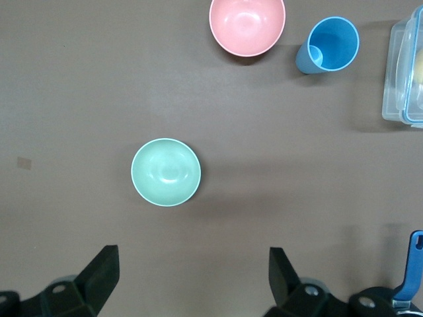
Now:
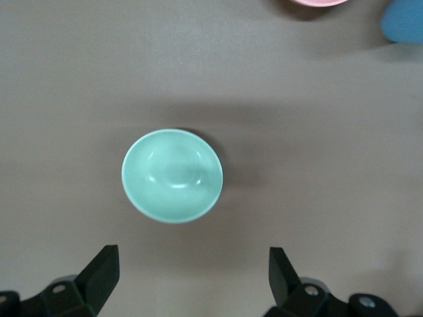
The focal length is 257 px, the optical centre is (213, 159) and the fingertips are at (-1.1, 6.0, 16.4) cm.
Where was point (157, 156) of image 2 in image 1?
[156, 160]
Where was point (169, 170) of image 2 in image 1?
[164, 170]
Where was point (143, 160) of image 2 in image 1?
[146, 162]
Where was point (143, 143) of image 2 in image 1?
[146, 149]
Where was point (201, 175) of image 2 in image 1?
[187, 172]
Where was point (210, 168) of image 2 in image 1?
[193, 167]
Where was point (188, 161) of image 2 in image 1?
[177, 164]
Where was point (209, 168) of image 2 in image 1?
[192, 167]
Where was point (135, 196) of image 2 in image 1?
[140, 188]
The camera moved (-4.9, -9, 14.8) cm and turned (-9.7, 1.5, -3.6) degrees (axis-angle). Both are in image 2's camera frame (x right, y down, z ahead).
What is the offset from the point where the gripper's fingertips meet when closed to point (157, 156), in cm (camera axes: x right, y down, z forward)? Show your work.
Same point in image 1: (156, 160)
Lens distortion: small
Corrected for the turn = (156, 160) rotated by (9.7, -1.5, 3.6) degrees = (149, 112)
Disparity in y = 112 - 156 = -44 px
Pixels from centre = 112 - 159 = -47 px
Depth = (focal length * move down - pixels from centre * move ahead) / disparity = (257 * (-9) - (-47) * 14.8) / (-44) = (-2313 - (-695.6)) / (-44) = -1617.4 / (-44) = 36.8 cm
Right of the camera = (x - centre x) * depth / focal length = (157 - 213) * 36.8 / 257 = -8.0 cm
Down from the camera = (y - centre y) * depth / focal length = (156 - 159) * 36.8 / 257 = -0.4 cm
Offset = (right, down, depth) - fingertips = (-8.0, -0.4, 36.8) - (-1.1, 6.0, 16.4) = (-6.9, -6.4, 20.4) cm
Between the fingers? no
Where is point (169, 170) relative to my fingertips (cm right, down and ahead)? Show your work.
Same point in image 1: (164, 170)
Lens distortion: small
Corrected for the turn = (164, 170) rotated by (9.7, -1.5, 3.6) degrees = (157, 123)
Disparity in y = 123 - 170 = -47 px
Pixels from centre = 123 - 159 = -36 px
Depth = (focal length * move down - pixels from centre * move ahead) / disparity = (257 * (-9) - (-36) * 14.8) / (-47) = (-2313 - (-532.8)) / (-47) = -1780.2 / (-47) = 37.9 cm
Right of the camera = (x - centre x) * depth / focal length = (169 - 213) * 37.9 / 257 = -6.5 cm
Down from the camera = (y - centre y) * depth / focal length = (170 - 159) * 37.9 / 257 = 1.6 cm
Offset = (right, down, depth) - fingertips = (-6.5, 1.6, 37.9) - (-1.1, 6.0, 16.4) = (-5.4, -4.4, 21.5) cm
Between the fingers? no
